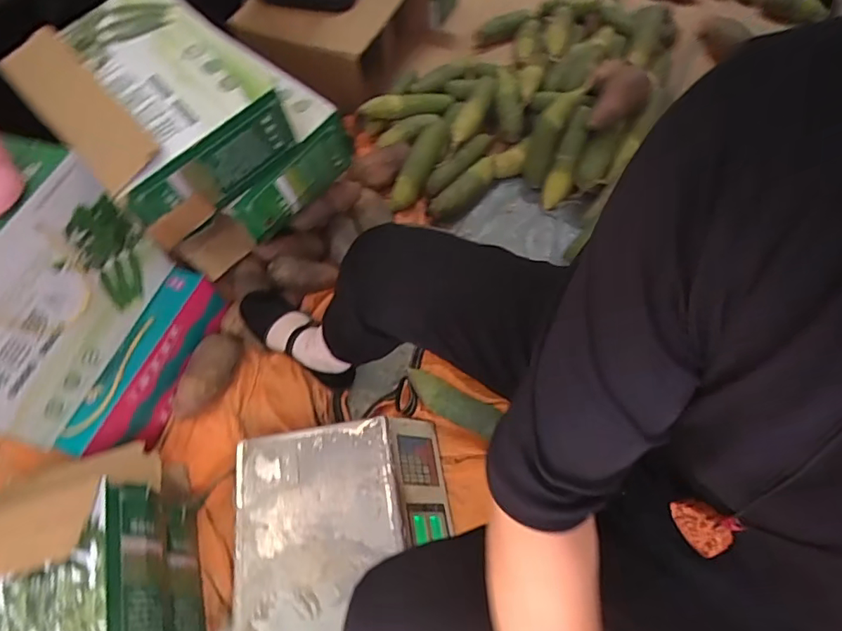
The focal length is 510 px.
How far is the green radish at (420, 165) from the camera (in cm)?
109.0
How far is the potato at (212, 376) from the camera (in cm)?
89.0
